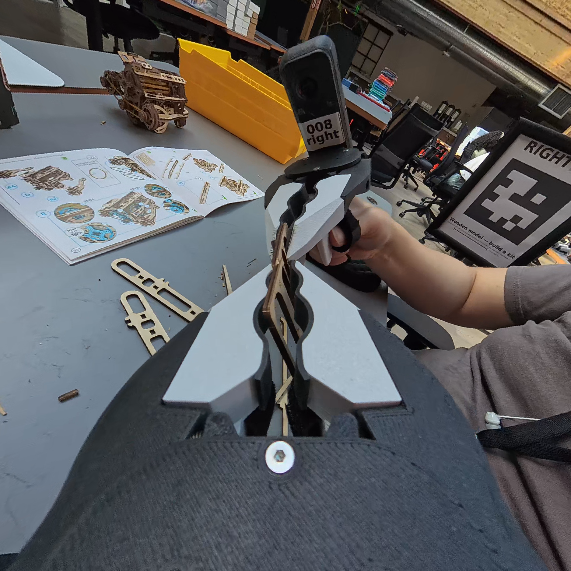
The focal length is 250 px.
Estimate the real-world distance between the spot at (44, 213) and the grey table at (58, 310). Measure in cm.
11.0 centimeters
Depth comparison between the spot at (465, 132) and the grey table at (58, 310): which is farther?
the spot at (465, 132)
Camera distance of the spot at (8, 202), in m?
0.218 meters
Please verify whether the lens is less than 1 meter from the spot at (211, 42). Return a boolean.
false
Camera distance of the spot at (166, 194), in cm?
30.5 centimeters
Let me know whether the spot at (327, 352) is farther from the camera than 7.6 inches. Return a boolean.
false
